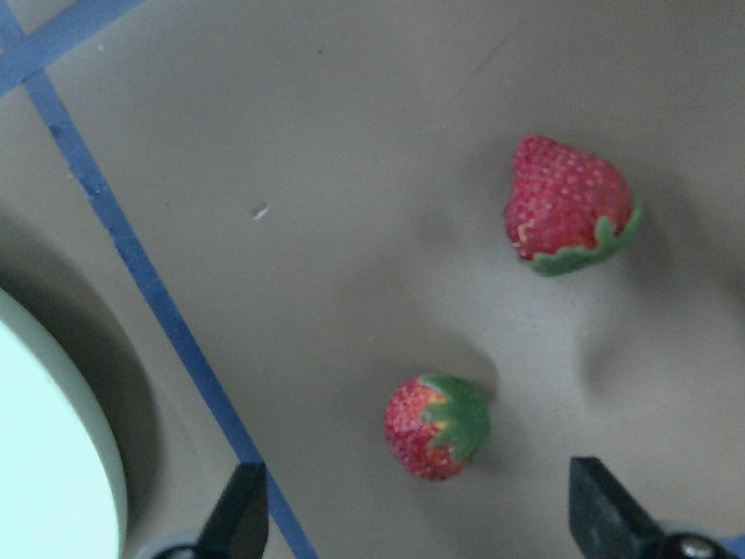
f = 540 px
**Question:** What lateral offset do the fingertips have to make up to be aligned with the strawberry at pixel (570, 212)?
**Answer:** I'd say 33 millimetres to the right.

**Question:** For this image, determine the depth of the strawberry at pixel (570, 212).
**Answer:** The strawberry at pixel (570, 212) sits about 125 millimetres away.

